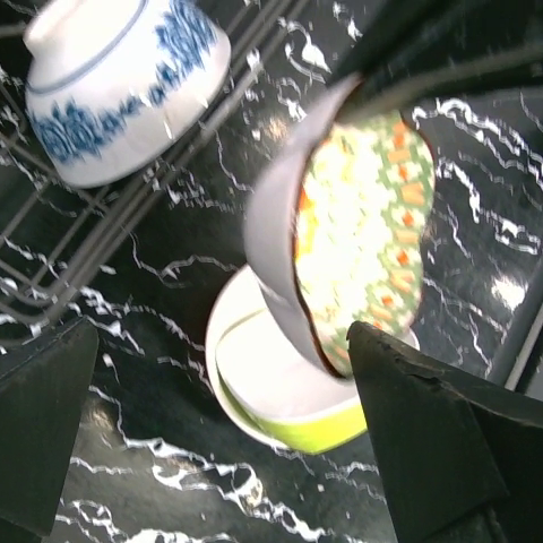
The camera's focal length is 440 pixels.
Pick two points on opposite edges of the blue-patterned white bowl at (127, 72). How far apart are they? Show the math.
True size ≈ 9.2 cm
Opposite edges: (26, 93), (215, 93)
Size in the image = 215 - 26 = 189 px
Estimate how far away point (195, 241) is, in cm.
30.5
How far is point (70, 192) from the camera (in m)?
0.289
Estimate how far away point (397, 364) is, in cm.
10.2
